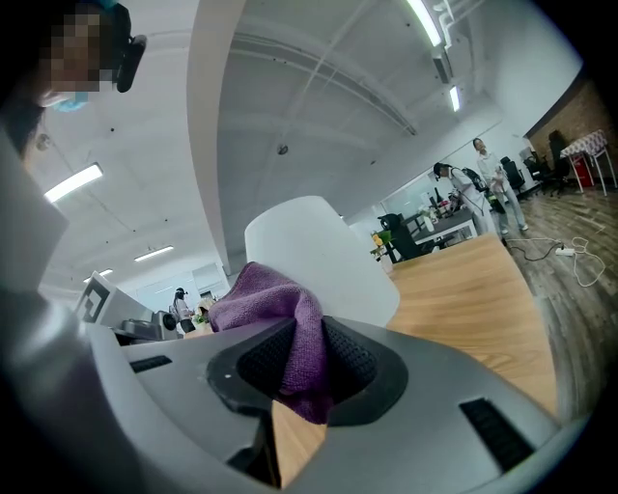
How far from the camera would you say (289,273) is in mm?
156

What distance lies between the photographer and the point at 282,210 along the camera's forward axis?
0.172 meters

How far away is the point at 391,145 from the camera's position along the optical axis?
4.310 m

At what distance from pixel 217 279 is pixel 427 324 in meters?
5.939

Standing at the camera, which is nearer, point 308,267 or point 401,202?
point 308,267

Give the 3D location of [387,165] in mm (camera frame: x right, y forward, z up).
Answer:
(3157, 4928, 3186)

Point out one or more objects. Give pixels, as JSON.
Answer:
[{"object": "cloth", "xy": [269, 304]}]

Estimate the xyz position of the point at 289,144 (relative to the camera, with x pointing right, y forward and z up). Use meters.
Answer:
(-0.437, 2.960, 2.352)

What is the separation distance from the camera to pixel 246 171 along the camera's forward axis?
3166 mm

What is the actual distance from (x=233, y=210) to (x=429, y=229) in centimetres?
484.2

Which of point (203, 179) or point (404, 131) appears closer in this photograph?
point (203, 179)

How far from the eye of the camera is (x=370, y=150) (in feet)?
14.042

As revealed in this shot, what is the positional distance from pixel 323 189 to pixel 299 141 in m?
2.980

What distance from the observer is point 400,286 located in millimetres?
647

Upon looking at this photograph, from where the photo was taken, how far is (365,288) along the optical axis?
13.9 cm

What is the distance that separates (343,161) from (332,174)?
65.0cm

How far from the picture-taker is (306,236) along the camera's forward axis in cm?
15.9

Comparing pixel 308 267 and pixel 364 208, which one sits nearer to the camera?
pixel 308 267
